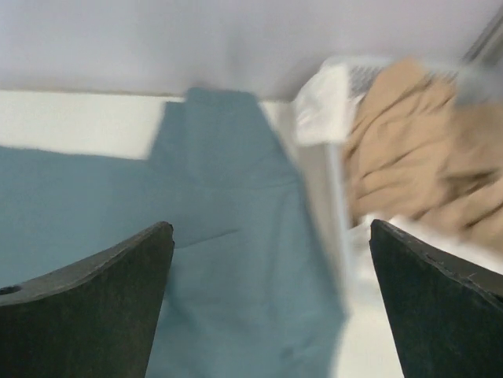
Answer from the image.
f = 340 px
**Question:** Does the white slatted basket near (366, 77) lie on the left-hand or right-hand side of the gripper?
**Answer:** Right.

